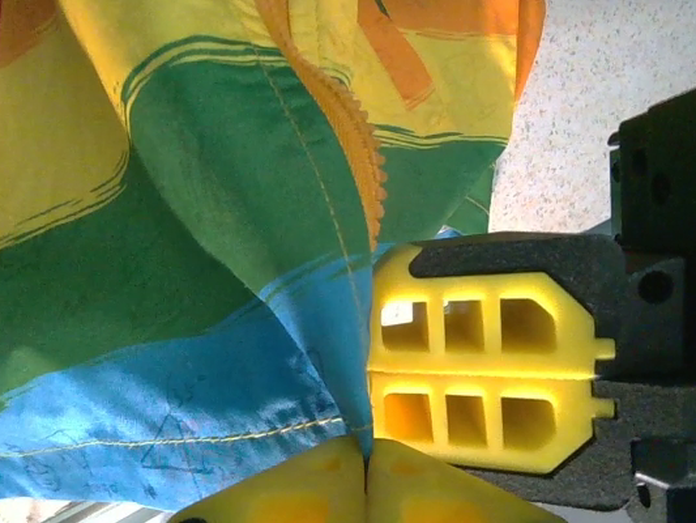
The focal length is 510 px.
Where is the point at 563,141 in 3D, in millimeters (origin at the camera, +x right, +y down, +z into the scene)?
(164, -91, 385)

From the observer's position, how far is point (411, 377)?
0.101 metres

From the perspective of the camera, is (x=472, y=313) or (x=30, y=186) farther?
(x=30, y=186)

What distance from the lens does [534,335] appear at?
0.309 feet

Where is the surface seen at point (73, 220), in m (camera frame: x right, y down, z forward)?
(-0.107, -0.016, 0.201)

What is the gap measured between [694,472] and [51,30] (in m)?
0.230

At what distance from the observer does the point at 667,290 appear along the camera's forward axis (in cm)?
8.8

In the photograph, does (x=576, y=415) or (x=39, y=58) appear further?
(x=39, y=58)

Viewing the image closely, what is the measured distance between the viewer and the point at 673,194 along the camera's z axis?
0.316 ft

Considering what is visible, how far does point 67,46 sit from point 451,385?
0.606ft

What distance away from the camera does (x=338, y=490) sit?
0.070 meters

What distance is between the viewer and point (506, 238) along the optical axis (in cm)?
9.4

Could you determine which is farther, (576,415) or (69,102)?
(69,102)

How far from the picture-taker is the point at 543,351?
0.091 meters

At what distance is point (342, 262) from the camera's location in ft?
0.333

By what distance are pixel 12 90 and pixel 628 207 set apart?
8.23 inches
